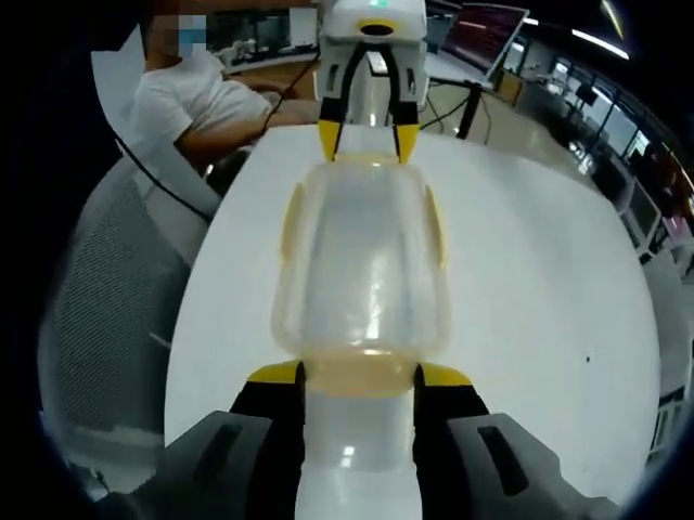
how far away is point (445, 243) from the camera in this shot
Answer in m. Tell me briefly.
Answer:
The distance between the lens and point (445, 243) is 0.280 metres.
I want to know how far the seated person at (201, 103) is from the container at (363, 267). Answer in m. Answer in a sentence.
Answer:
Measured point to point, the seated person at (201, 103) and the container at (363, 267) are 0.714 metres apart.
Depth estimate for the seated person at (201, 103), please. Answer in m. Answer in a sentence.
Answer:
Relative to the camera, the seated person at (201, 103) sits at a depth of 0.439 metres.
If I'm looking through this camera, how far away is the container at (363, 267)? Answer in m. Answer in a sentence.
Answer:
The range from the camera to the container at (363, 267) is 0.195 metres.
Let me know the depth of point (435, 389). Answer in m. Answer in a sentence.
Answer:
The estimated depth of point (435, 389) from the camera is 0.078 metres.
